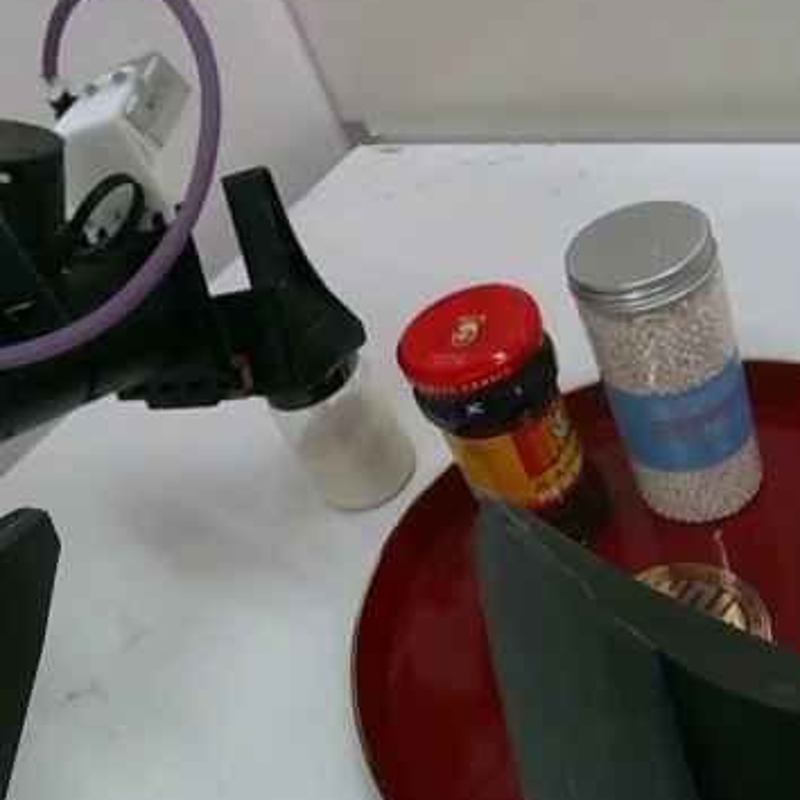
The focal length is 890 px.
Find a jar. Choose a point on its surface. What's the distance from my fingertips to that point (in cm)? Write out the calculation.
Where the fingertips would meet: pixel (263, 523), depth ≈ 14.9 cm
Jar: pixel (642, 270), depth ≈ 34.6 cm
Ahead = object depth - fingertip depth = 34.6 - 14.9 = 19.7 cm
Right of the fingertips ≈ 14.2 cm
Down from the fingertips ≈ -7.3 cm
Total distance = sqrt(ahead^2 + right^2 + down^2) = sqrt(19.7^2 + 14.2^2 + (-7.3)^2) = 25.4 cm
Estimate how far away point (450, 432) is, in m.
0.40
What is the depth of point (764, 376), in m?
0.45
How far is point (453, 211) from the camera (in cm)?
75.2
